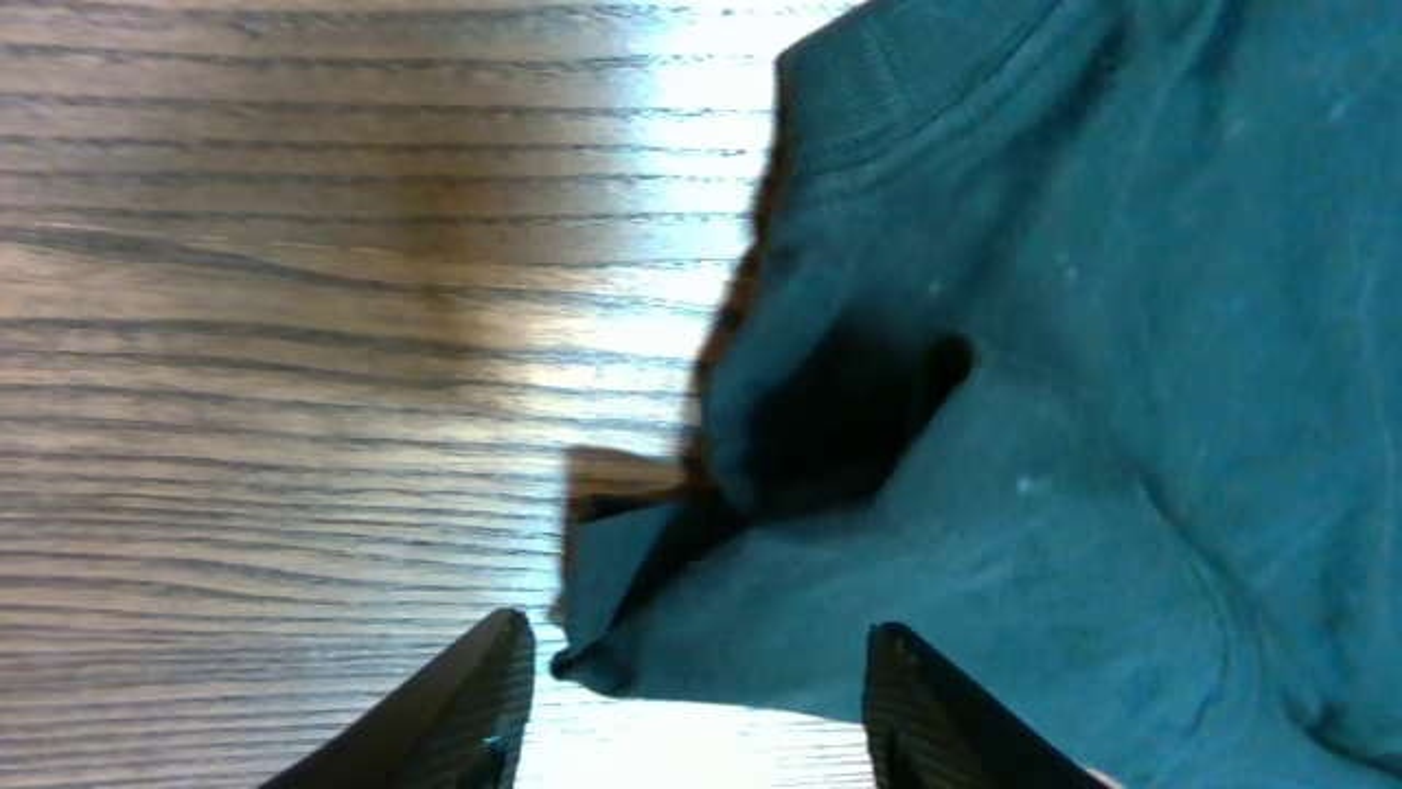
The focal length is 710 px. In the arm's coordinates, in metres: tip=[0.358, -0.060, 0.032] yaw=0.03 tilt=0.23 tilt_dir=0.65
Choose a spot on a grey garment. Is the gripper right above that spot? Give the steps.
Grey garment: pixel (1092, 178)
Spot straight below the gripper: (659, 509)
Error right in the picture: about 0.077 m
Error up in the picture: about 0.060 m
Picture right, in the arm's axes = (cos(yaw), sin(yaw)) = (cos(0.03), sin(0.03)) = (1.000, 0.030)
Picture up, in the arm's axes = (-sin(yaw), cos(yaw)) = (-0.030, 1.000)
Move = error right * picture right + error up * picture up = 0.077 * (1.000, 0.030) + 0.060 * (-0.030, 1.000) = (0.075, 0.062) m
Target = tip + move = (0.358, -0.060) + (0.075, 0.062) = (0.433, 0.002) m
Length of the move = sqrt(0.075^2 + 0.062^2) = 0.097 m
Lined up (within 0.02 m)? 0.097 >= 0.02, so no
